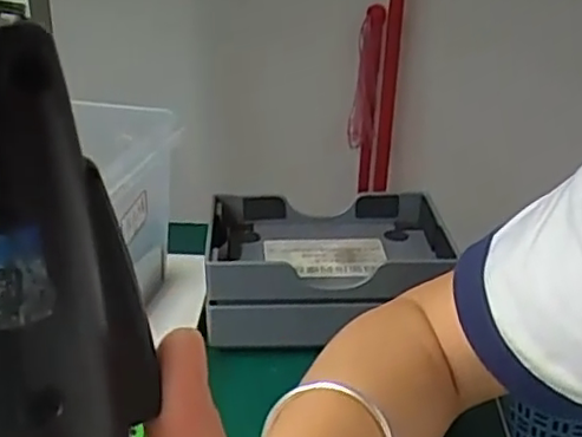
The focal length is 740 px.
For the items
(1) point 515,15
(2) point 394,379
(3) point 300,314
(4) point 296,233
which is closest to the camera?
(2) point 394,379

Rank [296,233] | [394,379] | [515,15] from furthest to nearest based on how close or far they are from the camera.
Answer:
[515,15], [296,233], [394,379]

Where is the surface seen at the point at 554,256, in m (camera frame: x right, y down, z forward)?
(0.105, 0.015, 0.299)

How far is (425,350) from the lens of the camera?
344mm

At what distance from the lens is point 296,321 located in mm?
453

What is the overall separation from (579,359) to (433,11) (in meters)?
0.747

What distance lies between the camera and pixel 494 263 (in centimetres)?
32.6

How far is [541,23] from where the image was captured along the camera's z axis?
1.021 m

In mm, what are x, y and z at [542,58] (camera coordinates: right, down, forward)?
(348, -222, 1039)

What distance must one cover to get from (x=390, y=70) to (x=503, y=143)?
20.5 centimetres

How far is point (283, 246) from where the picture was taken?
0.497m

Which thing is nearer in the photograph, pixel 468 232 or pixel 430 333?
pixel 430 333

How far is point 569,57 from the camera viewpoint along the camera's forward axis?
1052 millimetres

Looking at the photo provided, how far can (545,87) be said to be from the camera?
1.058m

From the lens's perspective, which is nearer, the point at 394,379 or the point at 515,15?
the point at 394,379

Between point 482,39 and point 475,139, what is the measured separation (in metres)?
0.136

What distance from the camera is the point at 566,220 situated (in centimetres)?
30.0

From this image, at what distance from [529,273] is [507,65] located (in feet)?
2.540

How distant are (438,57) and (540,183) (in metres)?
0.262

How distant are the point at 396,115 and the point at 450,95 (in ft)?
0.255

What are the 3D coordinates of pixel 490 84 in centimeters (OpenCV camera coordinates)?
(27.1, -18.2, 101.8)

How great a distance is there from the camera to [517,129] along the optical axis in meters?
1.060

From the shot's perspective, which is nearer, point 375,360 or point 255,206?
point 375,360
